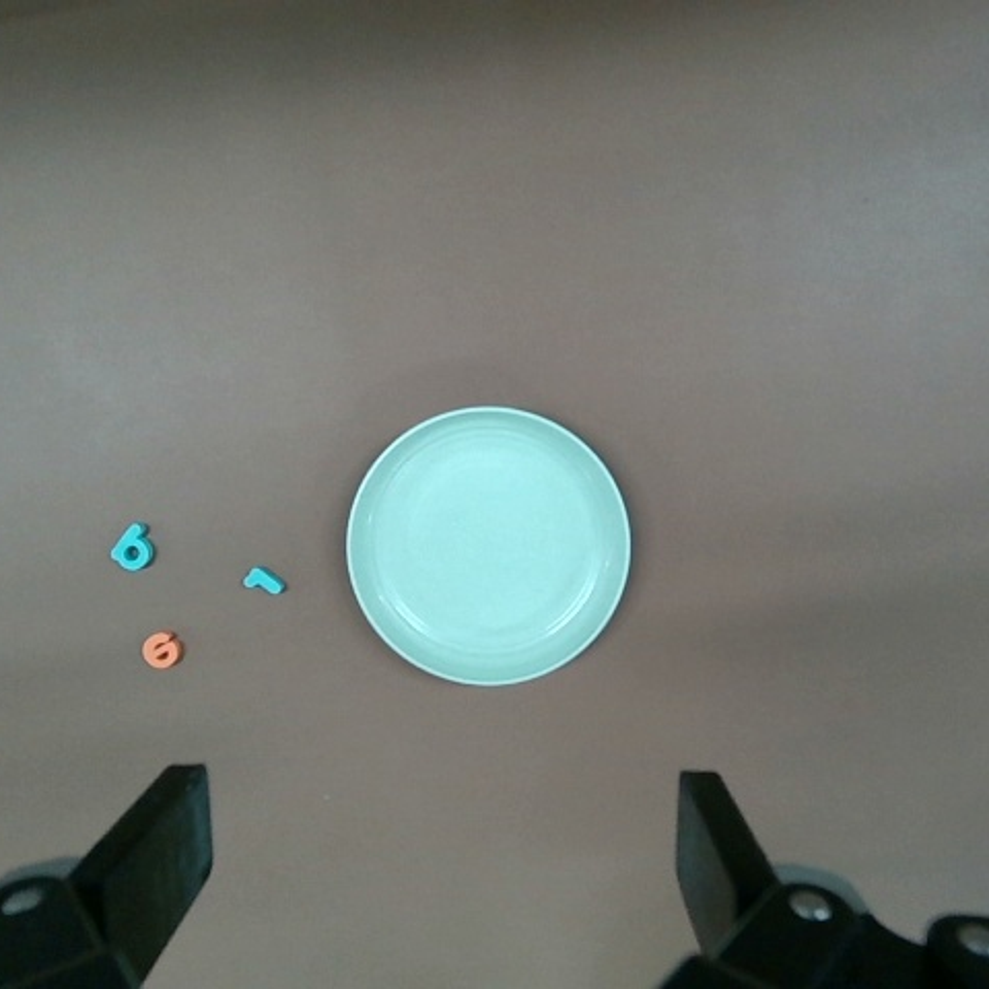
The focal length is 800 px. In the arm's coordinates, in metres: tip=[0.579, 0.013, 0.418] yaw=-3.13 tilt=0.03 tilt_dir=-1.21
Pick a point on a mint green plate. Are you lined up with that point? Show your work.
Mint green plate: at (487, 526)
Spot straight below the gripper: (489, 528)
Gap right in the picture ≈ -0.002 m
Gap up in the picture ≈ 0.002 m
Picture right, in the arm's axes = (cos(yaw), sin(yaw)) = (cos(-3.13), sin(-3.13)) = (-1.000, -0.012)
Picture up, in the arm's axes = (-sin(yaw), cos(yaw)) = (0.012, -1.000)
Move = gap right × picture right + gap up × picture up = -0.002 × (-1.000, -0.012) + 0.002 × (0.012, -1.000) = (0.002, -0.002) m
Target = tip + move = (0.579, 0.013) + (0.002, -0.002) = (0.581, 0.011) m
Distance to move = √(0.002² + (-0.002)²) = 0.003 m
Lined up (within 0.02 m)? 0.003 < 0.02, so yes
